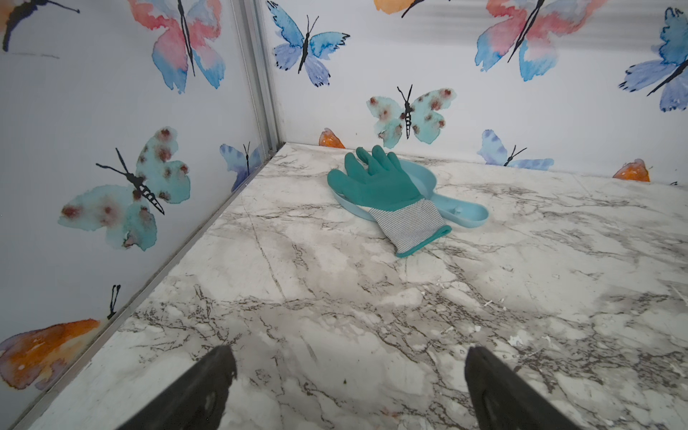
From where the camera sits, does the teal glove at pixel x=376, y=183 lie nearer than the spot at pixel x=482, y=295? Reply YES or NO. NO
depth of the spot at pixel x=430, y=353 19.8 cm
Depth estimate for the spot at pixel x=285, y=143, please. 51.5 cm
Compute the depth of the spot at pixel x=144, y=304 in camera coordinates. 22.9 cm
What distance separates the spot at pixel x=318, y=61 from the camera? 41.5 cm
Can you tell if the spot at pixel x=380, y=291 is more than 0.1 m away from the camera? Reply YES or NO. YES
